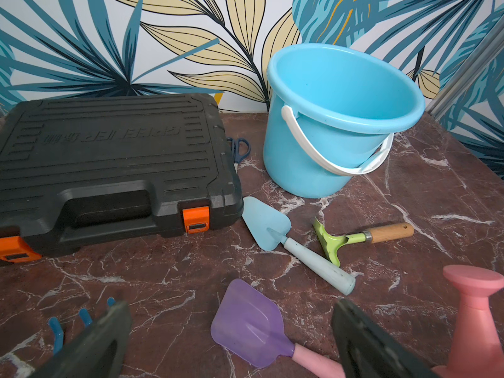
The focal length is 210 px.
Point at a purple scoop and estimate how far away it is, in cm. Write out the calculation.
Location: (247, 327)
Endpoints: (220, 305), (294, 351)
Span in pixels = √((294 − 220)² + (351 − 305)²) = 87 px
Real span ≈ 10.1 cm
Depth = focal length × real span / span in pixels = 210 × 10.1 / 87 = 24.4 cm
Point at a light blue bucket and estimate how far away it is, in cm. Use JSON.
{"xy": [343, 100], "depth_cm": 39.9}
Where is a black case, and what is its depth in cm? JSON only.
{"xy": [91, 171], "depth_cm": 30.1}
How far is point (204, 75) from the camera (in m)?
0.502
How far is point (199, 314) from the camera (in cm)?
27.7
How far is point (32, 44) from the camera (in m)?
0.413
